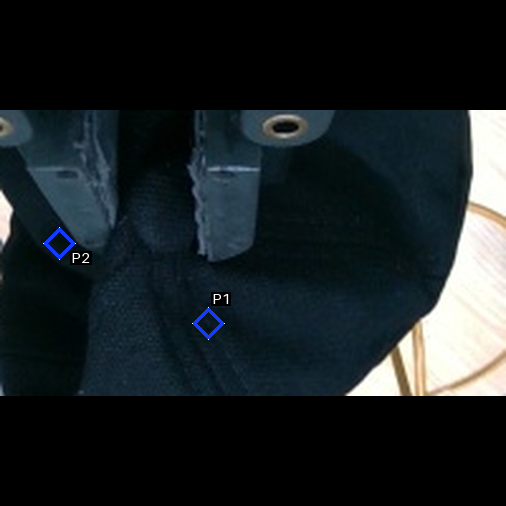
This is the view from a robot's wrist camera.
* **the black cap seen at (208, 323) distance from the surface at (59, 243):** 5.7 cm
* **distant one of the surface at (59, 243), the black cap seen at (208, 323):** The surface at (59, 243)
